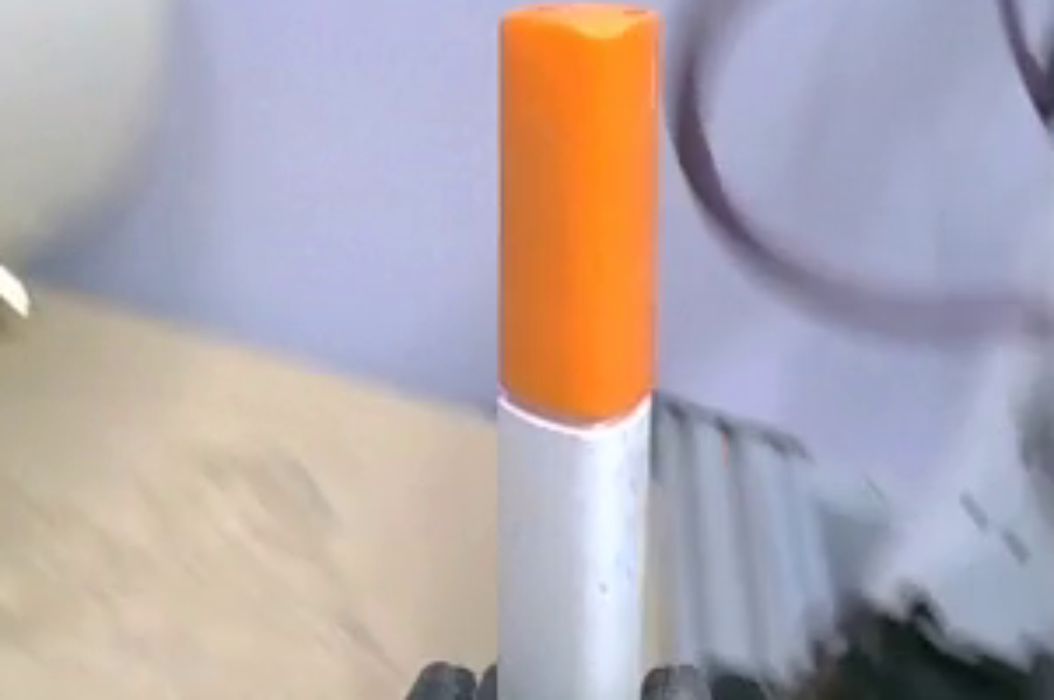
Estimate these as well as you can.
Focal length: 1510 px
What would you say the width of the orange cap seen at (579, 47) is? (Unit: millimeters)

11 mm

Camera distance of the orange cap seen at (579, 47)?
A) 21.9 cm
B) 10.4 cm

B) 10.4 cm

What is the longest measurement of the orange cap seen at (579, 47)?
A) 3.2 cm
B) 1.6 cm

A) 3.2 cm

